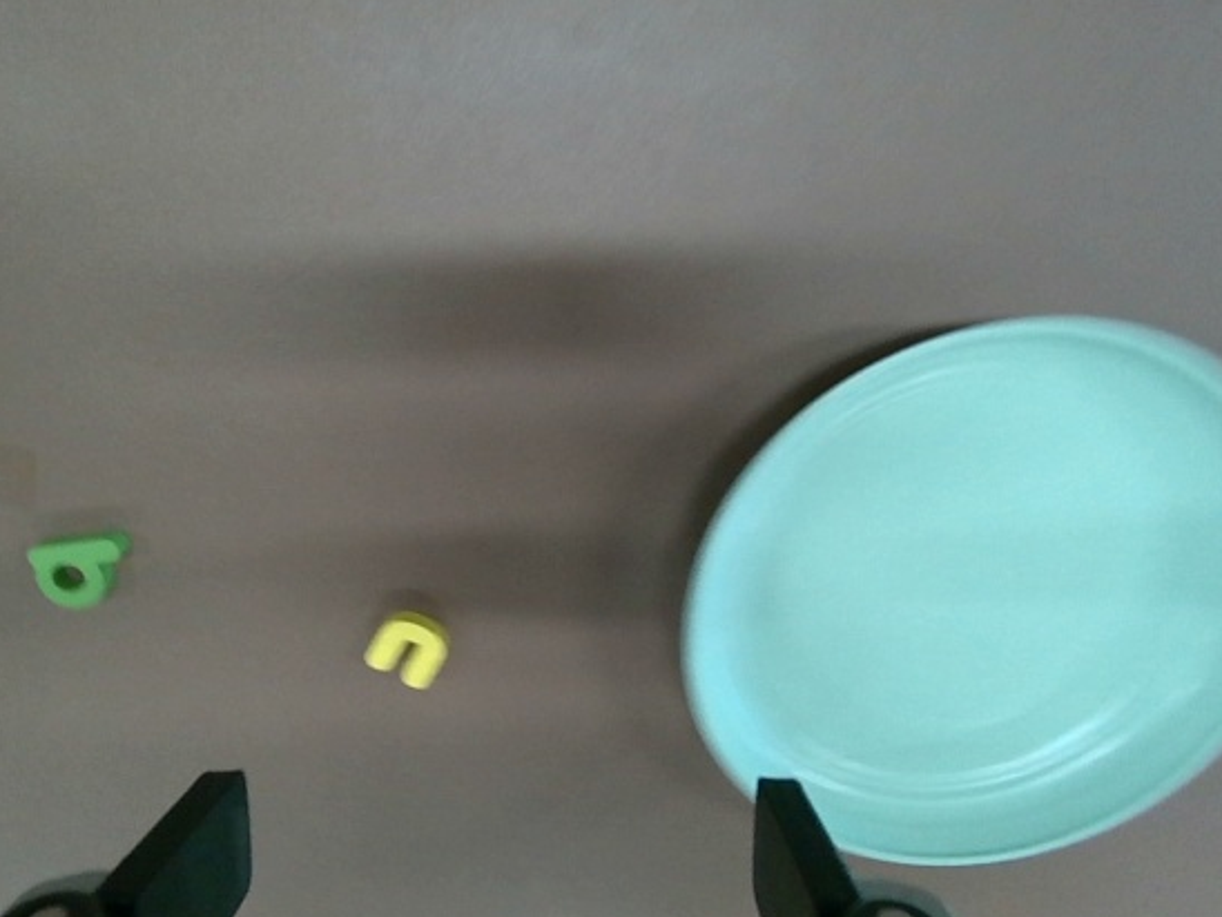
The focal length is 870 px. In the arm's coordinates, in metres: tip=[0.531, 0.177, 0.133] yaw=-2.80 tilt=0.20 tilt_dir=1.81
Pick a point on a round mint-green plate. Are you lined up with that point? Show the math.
Round mint-green plate: pixel (980, 603)
Where the gripper would land: (539, 531)
Error right in the picture ≈ 0.154 m
Error up in the picture ≈ -0.027 m
Picture right, in the arm's axes = (cos(yaw), sin(yaw)) = (cos(-2.80), sin(-2.80)) = (-0.942, -0.335)
Picture up, in the arm's axes = (-sin(yaw), cos(yaw)) = (0.335, -0.942)
Move = error right × picture right + error up × picture up = 0.154 × (-0.942, -0.335) + (-0.027) × (0.335, -0.942) = (-0.154, -0.026) m
Goal = tip + move = (0.531, 0.177) + (-0.154, -0.026) = (0.377, 0.151) m
Distance to move = √((-0.154)² + (-0.026)²) = 0.156 m
Lined up (within 0.02 m)? 0.156 ≥ 0.02, so no
